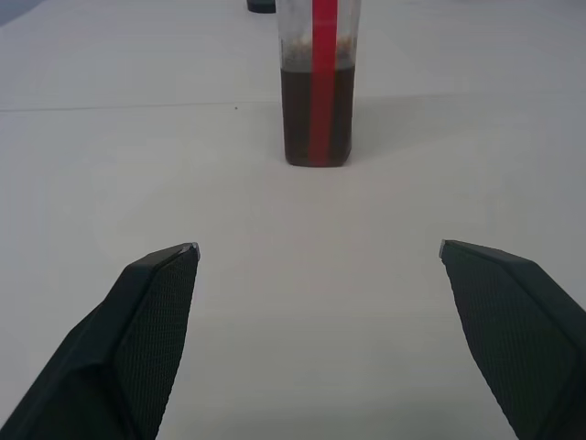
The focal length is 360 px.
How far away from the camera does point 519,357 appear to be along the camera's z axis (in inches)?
2.74

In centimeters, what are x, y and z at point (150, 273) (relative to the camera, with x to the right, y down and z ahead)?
(-2.9, 1.1, 7.3)

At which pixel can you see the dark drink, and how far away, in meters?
(298, 119), 0.226 meters

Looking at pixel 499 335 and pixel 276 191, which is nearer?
pixel 499 335

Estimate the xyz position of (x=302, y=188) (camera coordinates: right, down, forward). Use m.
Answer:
(0.005, -0.021, 0.233)

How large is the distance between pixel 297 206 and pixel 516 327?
0.16 meters

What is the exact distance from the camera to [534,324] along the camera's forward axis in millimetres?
66

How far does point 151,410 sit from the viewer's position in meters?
0.07

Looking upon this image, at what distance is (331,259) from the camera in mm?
185

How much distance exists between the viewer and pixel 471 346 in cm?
8.7

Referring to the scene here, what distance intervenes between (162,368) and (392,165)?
0.21 m

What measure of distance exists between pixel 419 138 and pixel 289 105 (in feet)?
0.35

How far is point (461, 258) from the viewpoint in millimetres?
94

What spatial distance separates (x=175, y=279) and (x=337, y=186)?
0.16 metres

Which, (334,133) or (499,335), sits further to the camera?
(334,133)

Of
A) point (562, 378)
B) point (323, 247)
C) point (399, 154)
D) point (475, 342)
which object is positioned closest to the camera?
point (562, 378)

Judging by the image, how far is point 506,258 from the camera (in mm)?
80

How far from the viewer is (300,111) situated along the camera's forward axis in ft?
0.73
